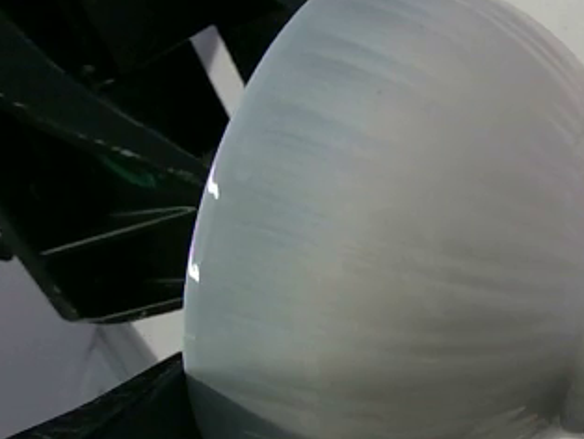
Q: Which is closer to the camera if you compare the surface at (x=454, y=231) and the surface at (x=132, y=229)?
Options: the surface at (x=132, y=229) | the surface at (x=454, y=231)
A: the surface at (x=454, y=231)
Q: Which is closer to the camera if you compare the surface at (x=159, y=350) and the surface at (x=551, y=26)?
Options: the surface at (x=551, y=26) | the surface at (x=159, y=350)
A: the surface at (x=551, y=26)
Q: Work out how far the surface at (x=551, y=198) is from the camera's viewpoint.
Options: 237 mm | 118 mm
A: 118 mm
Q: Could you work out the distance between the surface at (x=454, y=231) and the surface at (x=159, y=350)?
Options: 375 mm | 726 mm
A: 726 mm
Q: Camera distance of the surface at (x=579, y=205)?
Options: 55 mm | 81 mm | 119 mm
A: 119 mm
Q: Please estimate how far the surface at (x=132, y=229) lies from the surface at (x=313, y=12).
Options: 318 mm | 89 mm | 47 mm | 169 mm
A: 89 mm
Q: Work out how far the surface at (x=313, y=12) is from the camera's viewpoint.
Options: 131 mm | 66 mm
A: 131 mm
